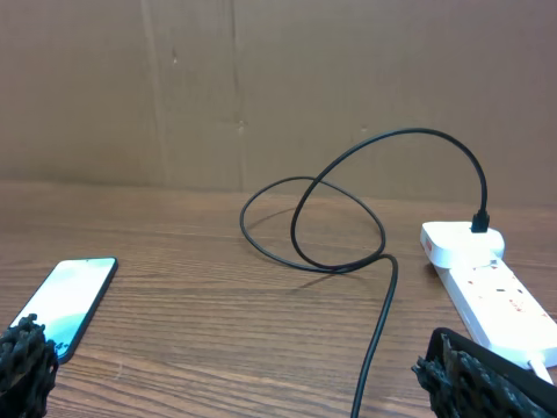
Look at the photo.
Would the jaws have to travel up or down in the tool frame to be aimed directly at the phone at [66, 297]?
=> It's down.
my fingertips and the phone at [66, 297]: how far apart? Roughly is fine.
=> Close to 14 in.
